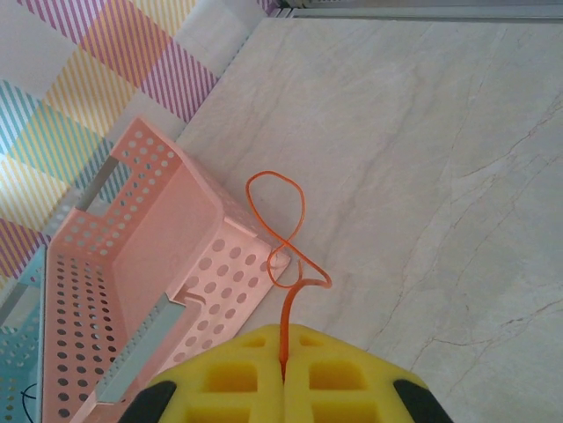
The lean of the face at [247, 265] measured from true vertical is 9 degrees.
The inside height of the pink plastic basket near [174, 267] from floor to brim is 0.08 m.
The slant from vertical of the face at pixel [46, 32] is 1 degree.
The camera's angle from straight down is 49 degrees.
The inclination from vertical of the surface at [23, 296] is 5 degrees.
